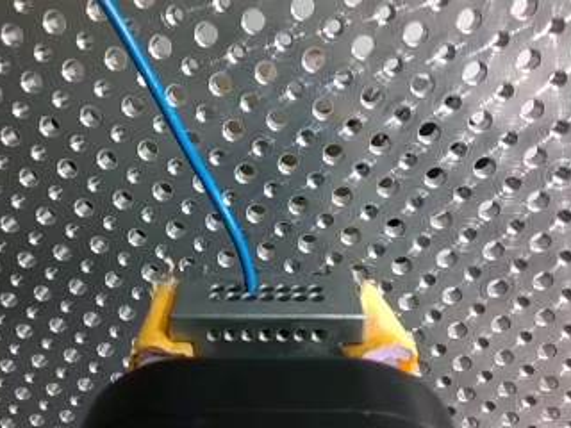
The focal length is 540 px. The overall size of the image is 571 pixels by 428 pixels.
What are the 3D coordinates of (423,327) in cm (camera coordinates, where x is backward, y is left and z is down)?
(-26.7, -6.8, 5.6)

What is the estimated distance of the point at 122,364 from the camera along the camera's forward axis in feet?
0.944

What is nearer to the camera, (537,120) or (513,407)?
(537,120)

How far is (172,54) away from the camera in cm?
22.3

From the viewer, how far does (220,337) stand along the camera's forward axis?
11.0cm

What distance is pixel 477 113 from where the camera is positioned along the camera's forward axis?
228 millimetres

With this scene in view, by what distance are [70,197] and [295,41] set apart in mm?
126

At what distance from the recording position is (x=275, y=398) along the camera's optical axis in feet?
0.248

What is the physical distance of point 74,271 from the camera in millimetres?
266

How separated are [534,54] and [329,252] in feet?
0.382

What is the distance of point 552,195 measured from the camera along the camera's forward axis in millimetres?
238

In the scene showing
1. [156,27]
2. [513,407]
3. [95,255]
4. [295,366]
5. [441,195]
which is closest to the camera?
[295,366]

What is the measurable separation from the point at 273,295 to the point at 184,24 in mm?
144

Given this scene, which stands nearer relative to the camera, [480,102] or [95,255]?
[480,102]

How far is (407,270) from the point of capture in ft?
0.842

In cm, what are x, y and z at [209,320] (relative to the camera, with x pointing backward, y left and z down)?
(-10.9, 1.6, 2.2)

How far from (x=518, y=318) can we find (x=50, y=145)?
0.233 m

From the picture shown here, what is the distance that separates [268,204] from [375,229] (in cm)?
5.0

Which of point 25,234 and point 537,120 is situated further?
point 25,234

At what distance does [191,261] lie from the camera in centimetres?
26.2

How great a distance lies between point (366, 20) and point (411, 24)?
1.7 centimetres

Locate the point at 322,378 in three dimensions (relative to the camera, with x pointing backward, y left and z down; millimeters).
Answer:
(-79, -5, 24)

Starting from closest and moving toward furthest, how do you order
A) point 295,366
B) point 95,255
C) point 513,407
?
point 295,366
point 95,255
point 513,407
